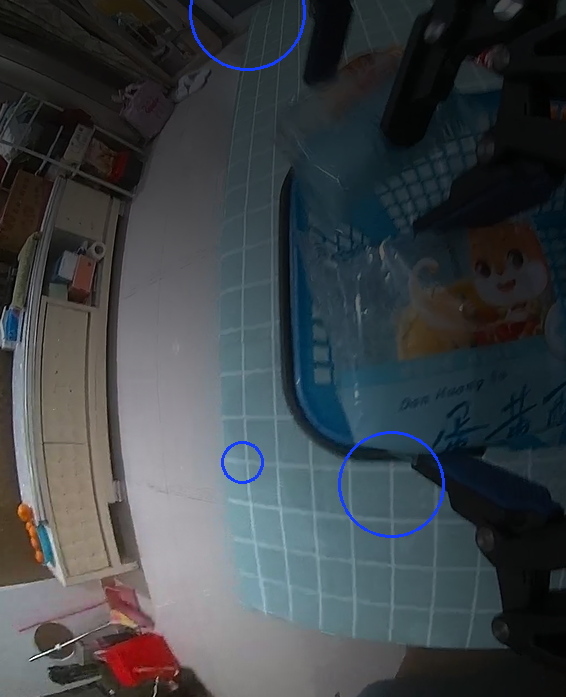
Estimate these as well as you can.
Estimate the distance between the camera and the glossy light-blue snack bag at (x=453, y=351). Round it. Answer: 3 inches.
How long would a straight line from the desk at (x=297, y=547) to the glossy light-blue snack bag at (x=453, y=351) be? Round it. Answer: 11 inches.
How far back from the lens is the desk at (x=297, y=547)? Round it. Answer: 11 inches.
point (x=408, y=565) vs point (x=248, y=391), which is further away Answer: Point (x=248, y=391).
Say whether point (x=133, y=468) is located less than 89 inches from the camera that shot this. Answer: Yep.
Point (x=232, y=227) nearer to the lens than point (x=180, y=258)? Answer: Yep.
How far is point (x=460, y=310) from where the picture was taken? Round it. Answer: 3 inches.
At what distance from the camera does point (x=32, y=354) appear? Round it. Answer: 40 inches.
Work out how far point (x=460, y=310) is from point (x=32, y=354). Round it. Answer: 54 inches.
